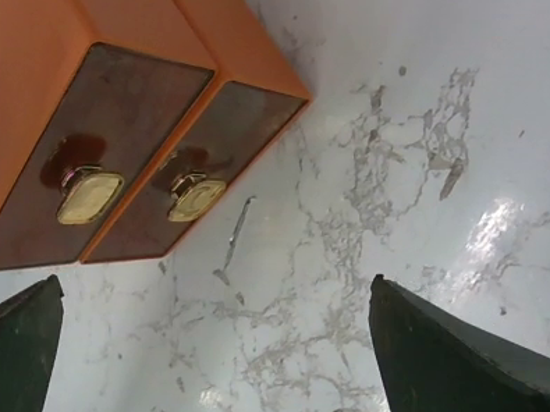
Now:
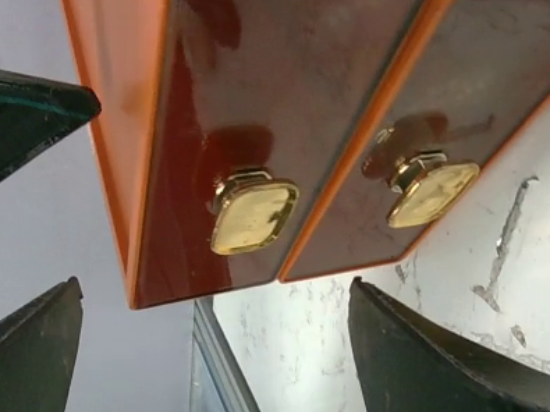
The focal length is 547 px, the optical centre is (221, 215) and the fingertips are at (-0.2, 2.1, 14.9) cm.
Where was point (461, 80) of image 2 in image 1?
[217, 132]
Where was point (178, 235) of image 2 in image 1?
[24, 210]
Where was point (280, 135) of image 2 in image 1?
[112, 147]
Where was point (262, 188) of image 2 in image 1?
[104, 175]
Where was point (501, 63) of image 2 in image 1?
[240, 125]
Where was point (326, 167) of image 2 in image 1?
[136, 173]
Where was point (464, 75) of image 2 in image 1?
[218, 129]
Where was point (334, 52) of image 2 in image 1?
[158, 100]
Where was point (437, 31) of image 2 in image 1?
[213, 99]
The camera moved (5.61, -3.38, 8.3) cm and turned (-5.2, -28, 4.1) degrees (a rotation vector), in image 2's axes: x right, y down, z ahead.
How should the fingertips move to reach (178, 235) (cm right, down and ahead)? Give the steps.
Match in image 1: (24, 210)
Lens distortion: small
Without the rotation = (24, 210) rotated by (5.2, 28, -4.1) degrees = (298, 165)
Shift in x = 298 - 178 = 120 px
Pixels from centre = 298 - 221 = 77 px
Depth = (focal length * move right - pixels from centre * move ahead) / shift = (547 * 5.61 - 77 * 8.3) / 120 = (3068.67 - 639.1) / 120 = 2429.57 / 120 = 20.2 cm
Right of the camera = (x - centre x) * depth / focal length = (178 - 221) * 20.2 / 547 = -1.6 cm
Down from the camera = (y - centre y) * depth / focal length = (235 - 215) * 20.2 / 547 = 0.7 cm
Offset = (right, down, depth) - fingertips = (-1.6, 0.7, 20.2) - (-0.2, 2.1, 14.9) = (-1.4, -1.4, 5.3) cm
If I closed now, would that point be between the fingertips? no
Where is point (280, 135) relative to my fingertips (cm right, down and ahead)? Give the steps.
Match in image 1: (112, 147)
Lens distortion: small
Without the rotation = (112, 147) rotated by (5.2, 28, -4.1) degrees = (379, 91)
Shift in x = 379 - 280 = 99 px
Pixels from centre = 379 - 221 = 158 px
Depth = (focal length * move right - pixels from centre * move ahead) / shift = (547 * 5.61 - 158 * 8.3) / 99 = (3068.67 - 1311.4) / 99 = 1757.27 / 99 = 17.8 cm
Right of the camera = (x - centre x) * depth / focal length = (280 - 221) * 17.8 / 547 = 1.9 cm
Down from the camera = (y - centre y) * depth / focal length = (135 - 215) * 17.8 / 547 = -2.6 cm
Offset = (right, down, depth) - fingertips = (1.9, -2.6, 17.8) - (-0.2, 2.1, 14.9) = (2.1, -4.7, 2.9) cm
If I closed now, would that point be between the fingertips? no
